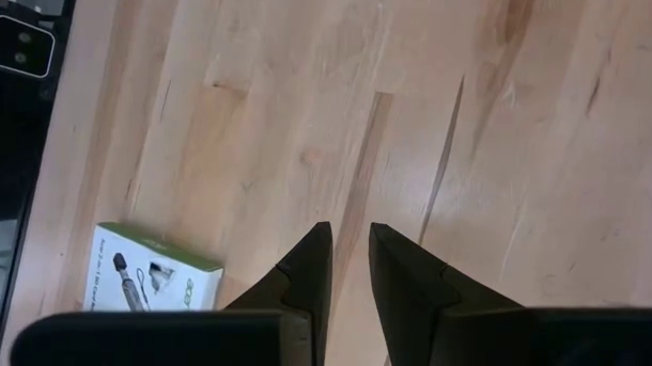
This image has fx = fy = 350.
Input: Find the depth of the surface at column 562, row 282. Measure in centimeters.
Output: Roughly 15.3 centimeters.
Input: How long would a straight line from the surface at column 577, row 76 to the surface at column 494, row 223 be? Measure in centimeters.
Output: Somewhere around 7.6 centimeters.
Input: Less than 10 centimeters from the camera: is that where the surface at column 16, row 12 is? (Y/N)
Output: N
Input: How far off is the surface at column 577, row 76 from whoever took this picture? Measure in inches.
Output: About 6.2 inches from the camera.
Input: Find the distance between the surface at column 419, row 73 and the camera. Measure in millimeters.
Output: Approximately 186 millimeters.
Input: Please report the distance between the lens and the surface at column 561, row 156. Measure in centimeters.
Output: 15.7 centimeters or so.
